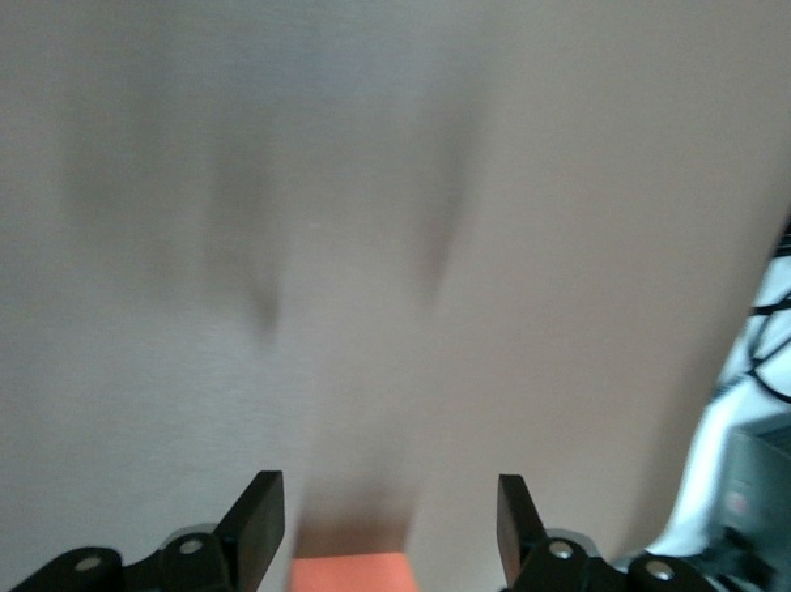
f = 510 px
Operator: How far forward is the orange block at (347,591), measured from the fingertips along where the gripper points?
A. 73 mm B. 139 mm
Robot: A
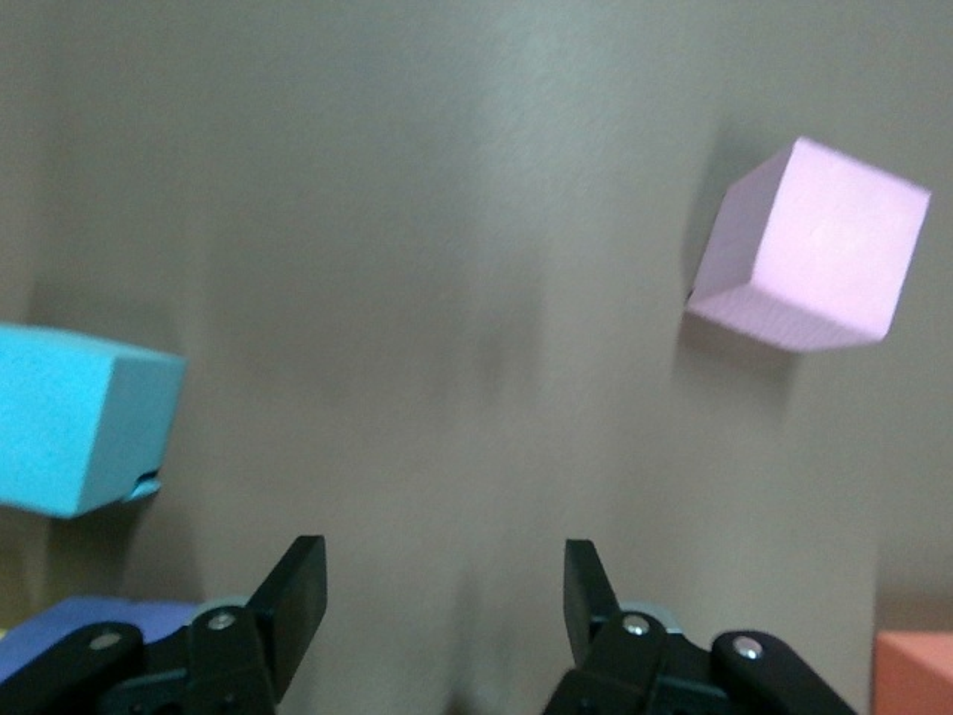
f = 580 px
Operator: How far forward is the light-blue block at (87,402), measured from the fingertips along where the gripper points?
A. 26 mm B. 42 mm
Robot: B
